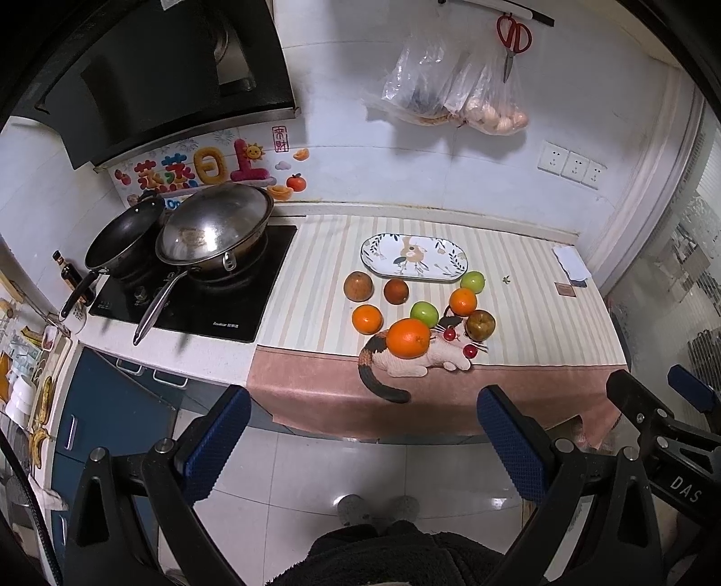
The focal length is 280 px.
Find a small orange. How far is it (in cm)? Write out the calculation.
Position in the image: (366, 318)
Edges: (351, 319), (382, 319)
Size in pixels = 382 - 351 = 31 px
Real size ~ 6.2 cm
Distance from the camera = focal length * real size / size in pixels = 280 * 6.2 / 31 = 56.0 cm
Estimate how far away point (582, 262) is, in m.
0.71
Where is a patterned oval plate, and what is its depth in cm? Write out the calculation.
Position in the image: (389, 255)
Edges: (360, 252), (467, 262)
Size in pixels = sqrt((467 - 360)**2 + (262 - 252)**2) = 107 px
Real size ~ 27.8 cm
Distance from the camera = focal length * real size / size in pixels = 280 * 27.8 / 107 = 72.7 cm
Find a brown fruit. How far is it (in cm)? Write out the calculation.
Position in the image: (359, 286)
Edges: (343, 286), (373, 286)
Size in pixels = 373 - 343 = 30 px
Real size ~ 6.5 cm
Distance from the camera = focal length * real size / size in pixels = 280 * 6.5 / 30 = 60.7 cm
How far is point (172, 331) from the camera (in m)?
0.56
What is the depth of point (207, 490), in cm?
6.7
